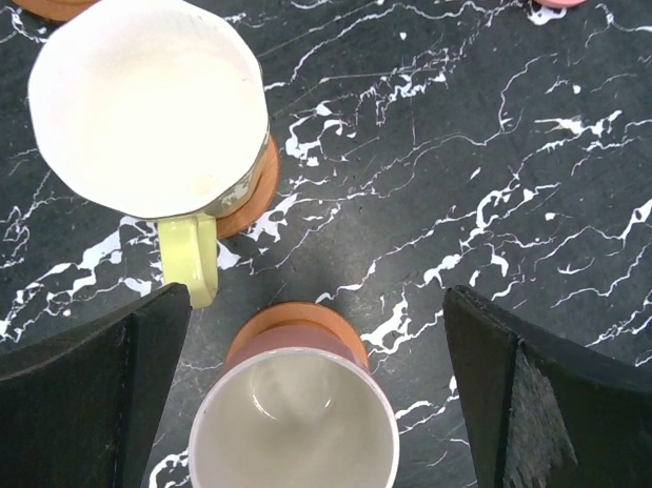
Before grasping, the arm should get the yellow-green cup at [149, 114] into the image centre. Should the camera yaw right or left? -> Left.
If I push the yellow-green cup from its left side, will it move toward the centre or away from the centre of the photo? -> Toward the centre.
